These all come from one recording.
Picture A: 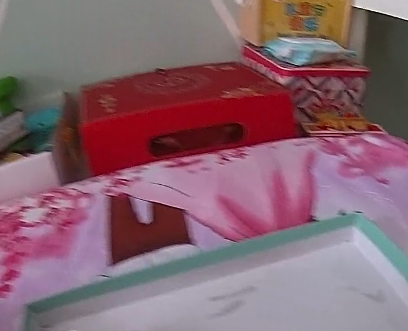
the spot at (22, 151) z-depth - 57.4 cm.
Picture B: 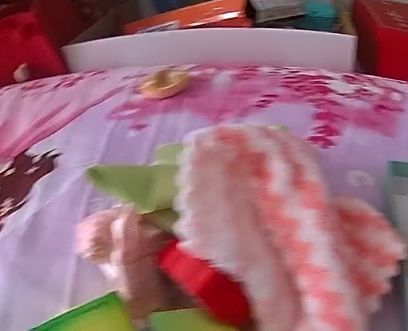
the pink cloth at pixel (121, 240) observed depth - 17.0 cm.
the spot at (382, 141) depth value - 30.7 cm.
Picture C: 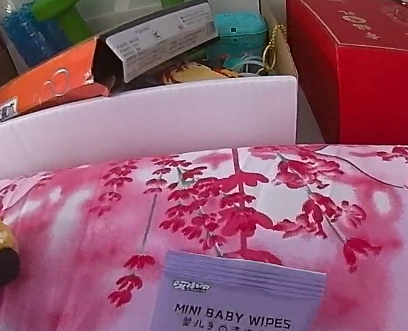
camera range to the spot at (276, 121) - 26.9 cm.
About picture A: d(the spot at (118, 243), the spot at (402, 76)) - 94.6 cm.
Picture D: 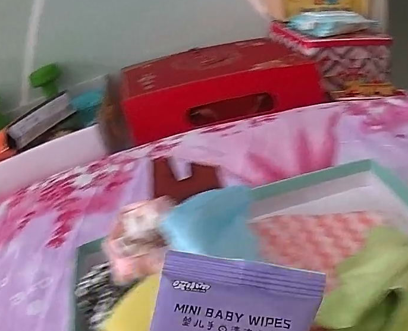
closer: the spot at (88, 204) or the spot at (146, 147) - The spot at (88, 204).
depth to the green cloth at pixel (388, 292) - 18.0 cm.
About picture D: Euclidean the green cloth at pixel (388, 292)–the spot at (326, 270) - 7.5 cm.
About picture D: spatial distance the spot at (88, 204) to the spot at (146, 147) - 12.8 cm.
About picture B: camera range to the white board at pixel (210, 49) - 48.2 cm.
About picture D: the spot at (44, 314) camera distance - 28.6 cm.
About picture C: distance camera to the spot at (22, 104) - 30.4 cm.
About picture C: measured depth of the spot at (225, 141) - 27.7 cm.
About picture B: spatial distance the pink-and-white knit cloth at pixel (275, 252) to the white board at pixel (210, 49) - 38.0 cm.
